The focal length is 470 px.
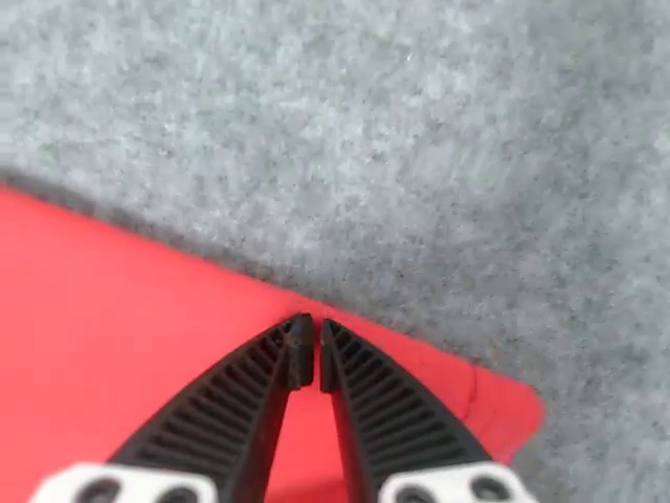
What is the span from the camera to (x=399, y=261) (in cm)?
13.2

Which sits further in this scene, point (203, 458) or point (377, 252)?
point (377, 252)

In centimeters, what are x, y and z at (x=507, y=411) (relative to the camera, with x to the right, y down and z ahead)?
(4.4, 4.3, 12.9)

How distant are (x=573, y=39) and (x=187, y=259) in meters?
0.119

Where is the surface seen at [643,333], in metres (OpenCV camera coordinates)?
(0.089, 0.024, 0.141)

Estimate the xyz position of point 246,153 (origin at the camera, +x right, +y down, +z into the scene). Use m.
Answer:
(-0.026, -0.026, 0.124)

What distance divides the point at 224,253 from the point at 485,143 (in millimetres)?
77

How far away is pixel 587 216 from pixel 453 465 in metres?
0.088

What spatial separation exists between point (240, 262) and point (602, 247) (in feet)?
0.337

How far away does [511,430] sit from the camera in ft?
0.425

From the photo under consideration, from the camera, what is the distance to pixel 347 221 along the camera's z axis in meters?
0.129

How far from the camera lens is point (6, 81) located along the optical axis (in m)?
0.116

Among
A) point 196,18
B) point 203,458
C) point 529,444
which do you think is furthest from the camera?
point 529,444

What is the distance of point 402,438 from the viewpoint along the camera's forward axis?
3.41 inches

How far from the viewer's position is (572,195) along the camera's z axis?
0.134m

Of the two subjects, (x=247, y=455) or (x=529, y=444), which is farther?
(x=529, y=444)

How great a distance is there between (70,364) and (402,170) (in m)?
0.105

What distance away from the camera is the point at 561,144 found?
0.131m

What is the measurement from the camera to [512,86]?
0.128 m

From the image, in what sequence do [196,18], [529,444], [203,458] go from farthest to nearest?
[529,444]
[196,18]
[203,458]

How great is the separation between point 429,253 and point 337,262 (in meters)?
0.026

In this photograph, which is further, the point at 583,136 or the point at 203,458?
the point at 583,136

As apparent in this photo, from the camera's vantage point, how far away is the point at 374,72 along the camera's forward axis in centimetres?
12.4
